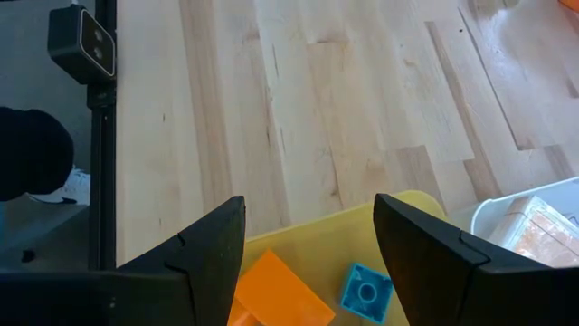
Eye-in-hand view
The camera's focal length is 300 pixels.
If the robot moves its gripper to the left, does the gripper head away from the small blue block seen at column 367, row 290?
A: No B: Yes

B

If the yellow bin seen at column 298, row 233 were slid to the small blue block seen at column 367, row 290, which way would it move in the image, down or up?
A: down B: up

A

After a forward step of 10 centimeters, would the gripper's fingertips sit short of the small blue block seen at column 367, row 290?
A: No B: Yes

A

